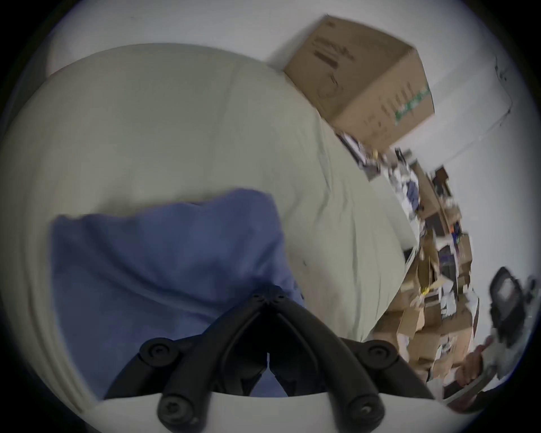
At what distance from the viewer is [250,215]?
0.169 metres

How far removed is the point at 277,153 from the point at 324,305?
252 millimetres

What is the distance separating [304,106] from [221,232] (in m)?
0.557

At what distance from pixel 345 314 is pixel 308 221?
0.158 m

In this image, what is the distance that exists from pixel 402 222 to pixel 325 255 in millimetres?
404

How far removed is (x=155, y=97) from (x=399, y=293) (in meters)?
1.525

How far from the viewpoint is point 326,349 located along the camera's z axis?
45 millimetres

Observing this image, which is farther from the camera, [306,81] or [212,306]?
[306,81]

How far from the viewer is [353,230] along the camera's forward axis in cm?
29.0

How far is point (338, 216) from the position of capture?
28.2cm

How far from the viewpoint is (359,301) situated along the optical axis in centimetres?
22.5

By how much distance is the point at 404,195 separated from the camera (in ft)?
1.338

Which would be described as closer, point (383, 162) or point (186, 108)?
point (186, 108)

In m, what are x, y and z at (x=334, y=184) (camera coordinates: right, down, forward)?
(0.136, -0.069, 0.322)

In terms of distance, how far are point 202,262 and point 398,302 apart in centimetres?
136.8

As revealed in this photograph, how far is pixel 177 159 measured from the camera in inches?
6.56

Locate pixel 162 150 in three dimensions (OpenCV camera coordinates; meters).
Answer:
(-0.136, -0.083, 0.159)

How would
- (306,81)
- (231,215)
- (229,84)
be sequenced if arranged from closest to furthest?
(231,215), (229,84), (306,81)

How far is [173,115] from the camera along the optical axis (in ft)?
0.617

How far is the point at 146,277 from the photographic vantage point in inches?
4.12

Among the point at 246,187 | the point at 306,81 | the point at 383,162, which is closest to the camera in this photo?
the point at 246,187

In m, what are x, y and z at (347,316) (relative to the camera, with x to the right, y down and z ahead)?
(0.121, 0.156, 0.201)
